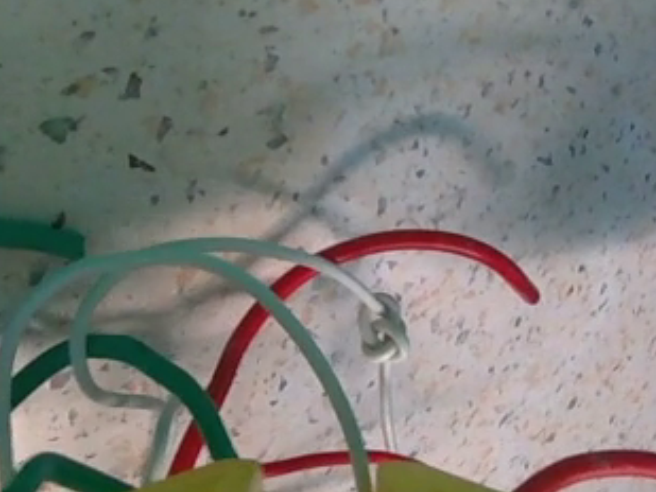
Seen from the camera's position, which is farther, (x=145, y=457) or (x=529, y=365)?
(x=529, y=365)

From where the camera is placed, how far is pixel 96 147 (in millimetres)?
97

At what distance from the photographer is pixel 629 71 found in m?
0.163

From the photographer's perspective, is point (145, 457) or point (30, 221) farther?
point (145, 457)

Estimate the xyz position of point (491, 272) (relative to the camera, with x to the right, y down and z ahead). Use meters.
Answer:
(0.032, 0.005, 0.163)

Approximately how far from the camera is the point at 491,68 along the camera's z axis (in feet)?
0.446

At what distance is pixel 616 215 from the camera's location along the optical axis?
0.185 meters

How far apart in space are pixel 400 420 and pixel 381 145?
0.062m

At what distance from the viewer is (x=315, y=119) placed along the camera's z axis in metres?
0.117

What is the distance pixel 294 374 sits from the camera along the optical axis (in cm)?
13.8

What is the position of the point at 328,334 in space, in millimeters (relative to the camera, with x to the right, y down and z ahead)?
(0, 15, 139)

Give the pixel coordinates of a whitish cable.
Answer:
[185,259]

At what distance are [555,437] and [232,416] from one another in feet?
0.367

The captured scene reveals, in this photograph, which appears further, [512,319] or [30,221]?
[512,319]

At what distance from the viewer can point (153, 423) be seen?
0.402 ft

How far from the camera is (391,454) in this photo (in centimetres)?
16.4

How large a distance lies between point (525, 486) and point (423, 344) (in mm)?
62
